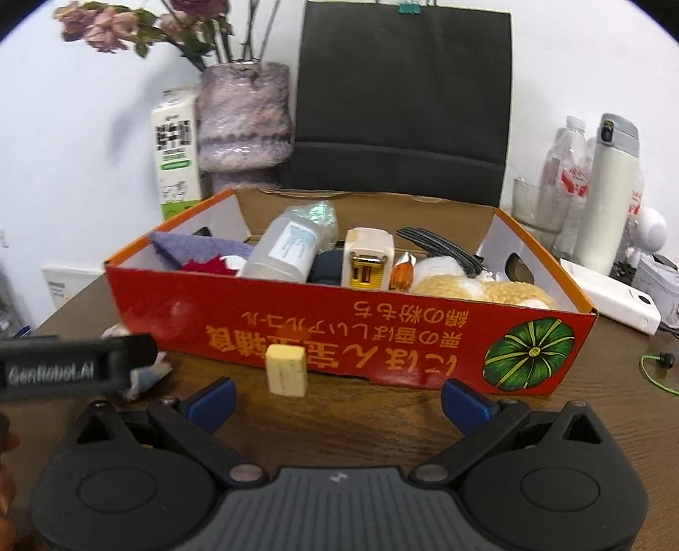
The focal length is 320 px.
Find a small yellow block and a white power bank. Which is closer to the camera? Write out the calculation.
Small yellow block: at (287, 370), depth ≈ 17.4 cm
White power bank: at (611, 293), depth ≈ 26.0 cm
Depths: 17.4 < 26.0
Closer: small yellow block
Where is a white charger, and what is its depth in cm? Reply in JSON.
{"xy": [367, 263], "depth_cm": 20.9}
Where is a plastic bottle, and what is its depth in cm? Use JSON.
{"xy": [284, 254], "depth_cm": 20.1}
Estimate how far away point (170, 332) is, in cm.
19.8
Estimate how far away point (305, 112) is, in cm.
32.2
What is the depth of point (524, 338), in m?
0.16
